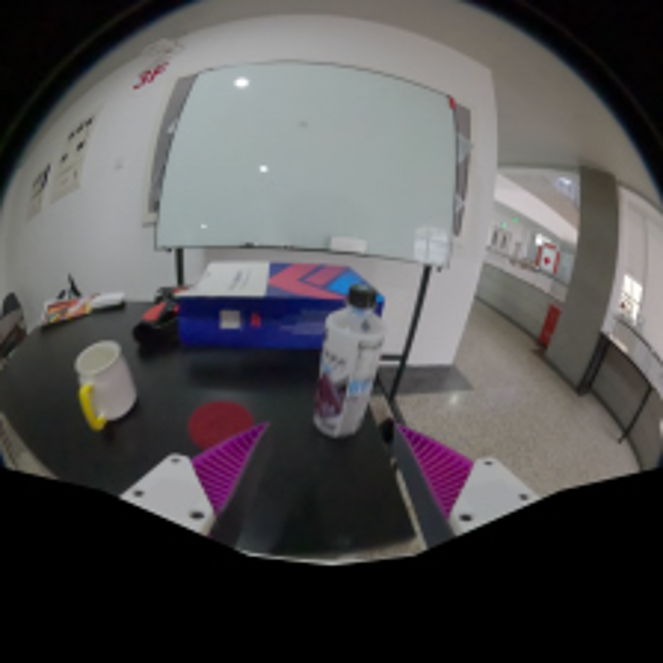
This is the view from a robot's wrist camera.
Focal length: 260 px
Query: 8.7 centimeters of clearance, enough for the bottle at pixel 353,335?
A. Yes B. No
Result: A.
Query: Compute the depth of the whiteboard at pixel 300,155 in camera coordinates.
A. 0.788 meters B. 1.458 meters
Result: A.
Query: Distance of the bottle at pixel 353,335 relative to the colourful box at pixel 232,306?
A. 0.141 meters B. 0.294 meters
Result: B.
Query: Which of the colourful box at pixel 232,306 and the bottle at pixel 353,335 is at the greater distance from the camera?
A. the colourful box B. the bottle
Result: A.
